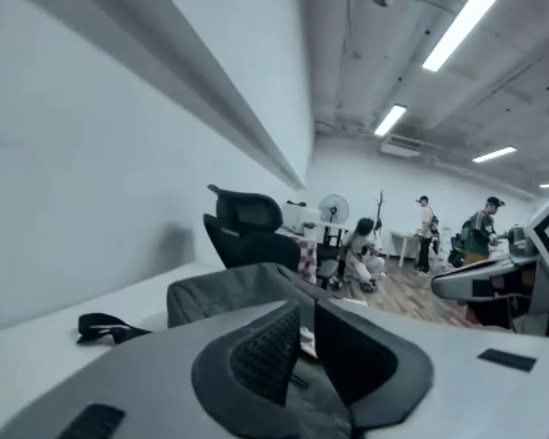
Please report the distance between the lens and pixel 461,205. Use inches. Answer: 144.5 in
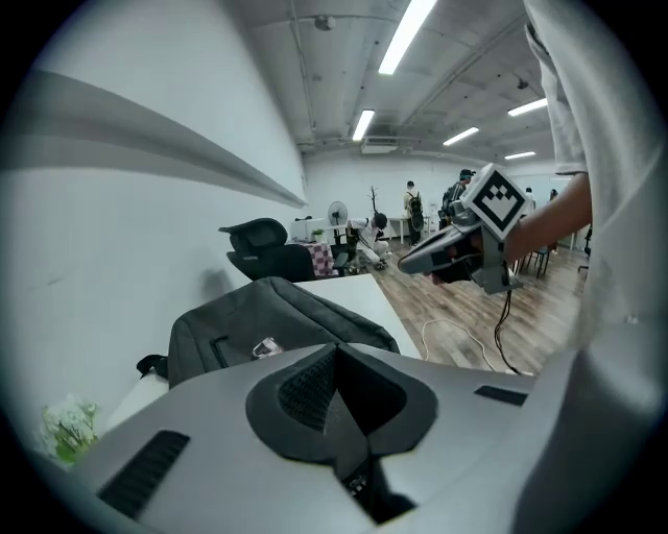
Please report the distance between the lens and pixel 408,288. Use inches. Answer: 76.3 in
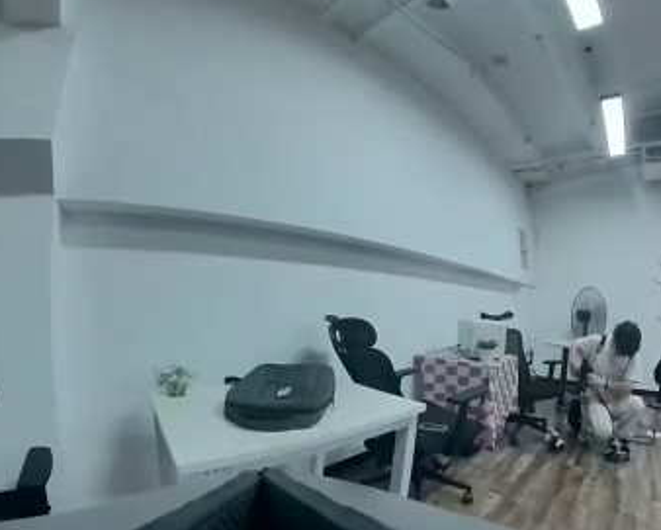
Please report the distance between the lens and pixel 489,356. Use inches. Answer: 76.4 in
